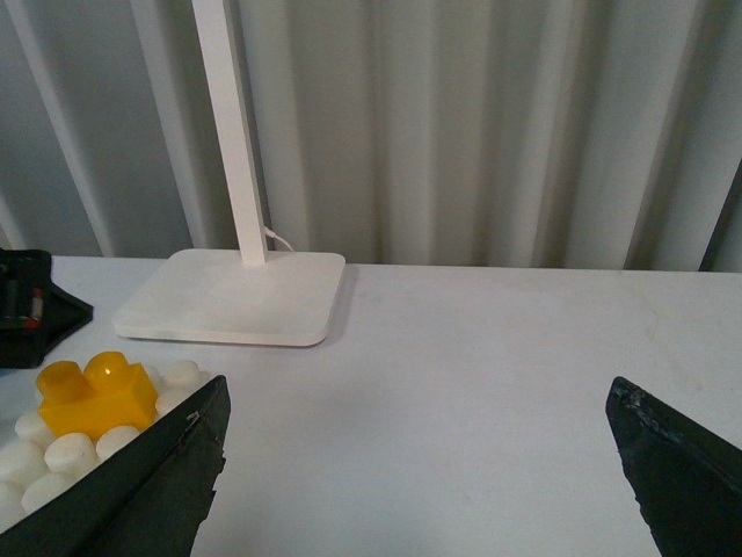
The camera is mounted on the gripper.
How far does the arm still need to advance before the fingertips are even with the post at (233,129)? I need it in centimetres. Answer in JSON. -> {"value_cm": 39.0}
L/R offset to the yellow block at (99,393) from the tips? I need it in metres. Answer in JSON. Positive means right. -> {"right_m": -0.181}
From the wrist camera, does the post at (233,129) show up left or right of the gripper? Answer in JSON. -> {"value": "left"}
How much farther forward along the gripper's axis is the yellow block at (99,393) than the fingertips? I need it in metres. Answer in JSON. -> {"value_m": 0.139}
